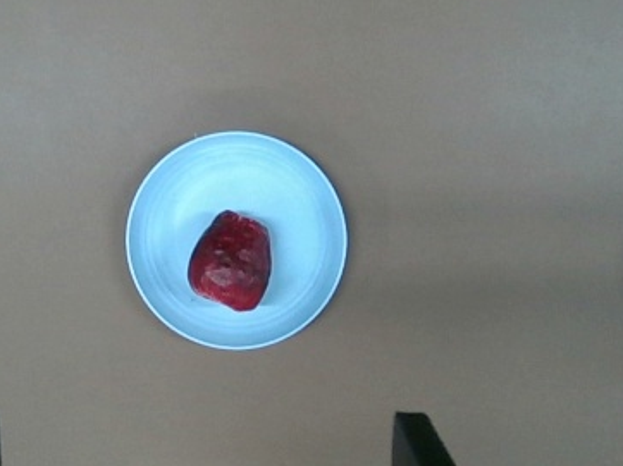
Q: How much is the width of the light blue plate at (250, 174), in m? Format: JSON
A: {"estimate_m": 0.199}
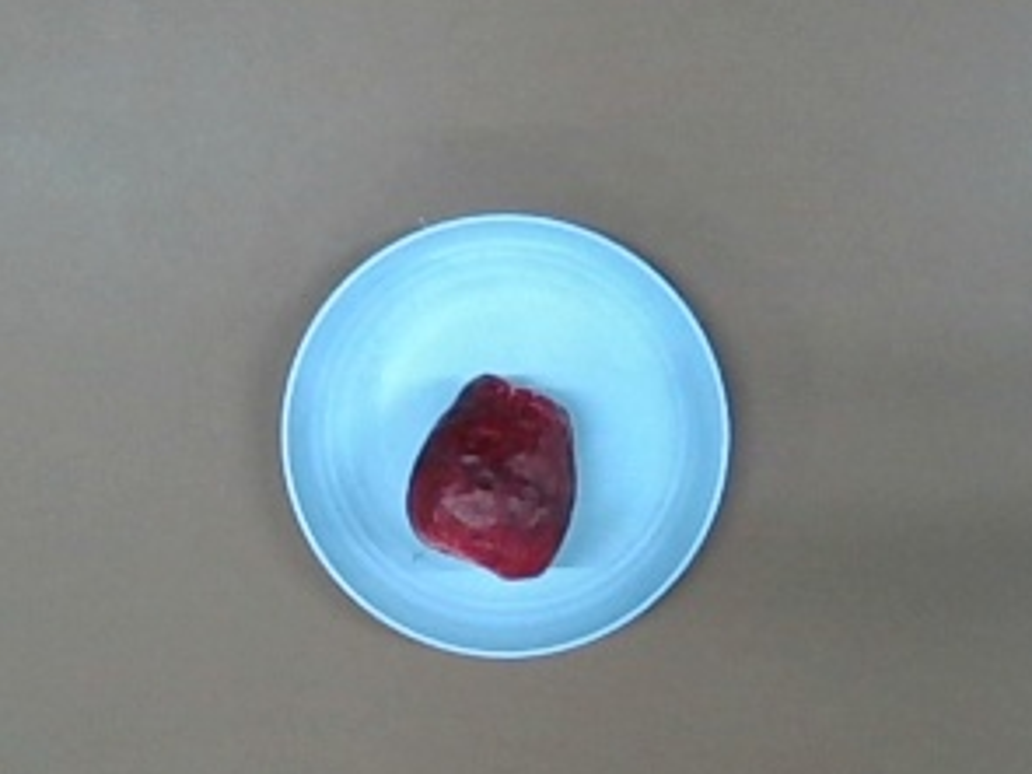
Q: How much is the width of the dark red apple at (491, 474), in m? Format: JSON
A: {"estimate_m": 0.066}
